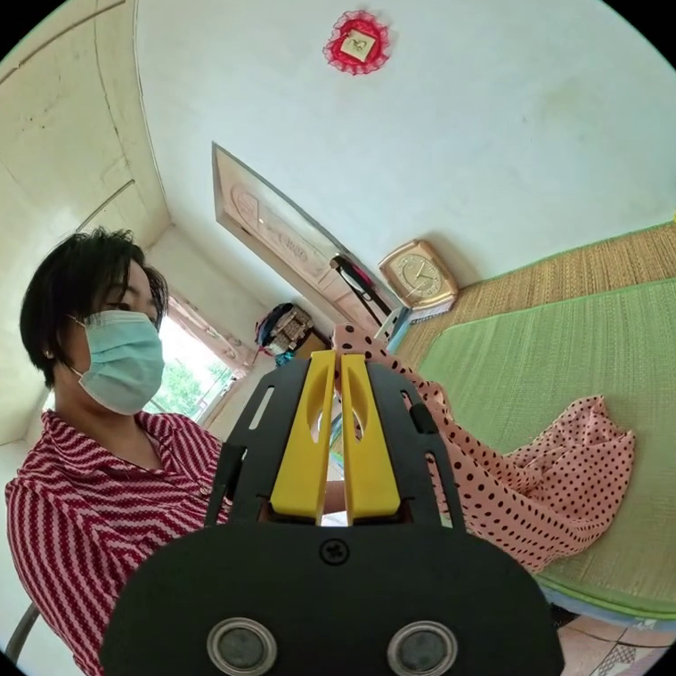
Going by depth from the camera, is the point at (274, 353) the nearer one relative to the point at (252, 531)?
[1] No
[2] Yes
[1] No

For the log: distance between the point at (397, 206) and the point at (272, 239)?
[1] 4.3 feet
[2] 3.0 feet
[1] 4.3 feet

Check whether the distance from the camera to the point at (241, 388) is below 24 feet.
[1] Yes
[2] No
[1] Yes

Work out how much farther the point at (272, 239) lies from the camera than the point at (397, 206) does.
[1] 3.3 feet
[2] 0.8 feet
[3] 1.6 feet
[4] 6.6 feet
[1] 3.3 feet

